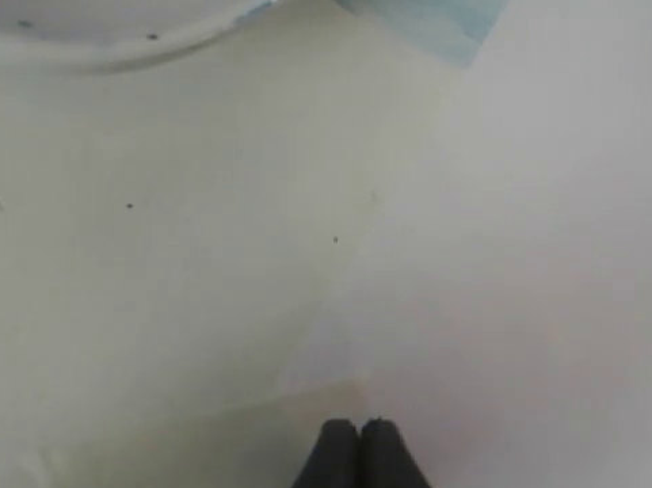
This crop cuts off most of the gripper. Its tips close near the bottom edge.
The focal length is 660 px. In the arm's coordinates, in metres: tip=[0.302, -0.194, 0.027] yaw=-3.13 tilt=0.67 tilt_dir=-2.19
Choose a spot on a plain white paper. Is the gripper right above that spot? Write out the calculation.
Plain white paper: at (597, 338)
Going straight down, the gripper lands at: (359, 470)
Offset right in the image ≈ 0.054 m
Offset up in the image ≈ 0.026 m
Image right, in the arm's axes = (cos(yaw), sin(yaw)) = (cos(-3.13), sin(-3.13)) = (-1.000, -0.012)
Image up, in the arm's axes = (-sin(yaw), cos(yaw)) = (0.012, -1.000)
Move = offset right × image right + offset up × image up = 0.054 × (-1.000, -0.012) + 0.026 × (0.012, -1.000) = (-0.054, -0.027) m
Target = tip + move = (0.302, -0.194) + (-0.054, -0.027) = (0.248, -0.221) m
Distance to move = √((-0.054)² + (-0.027)²) = 0.060 m
Lined up (within 0.02 m)? 0.060 ≥ 0.02, so no
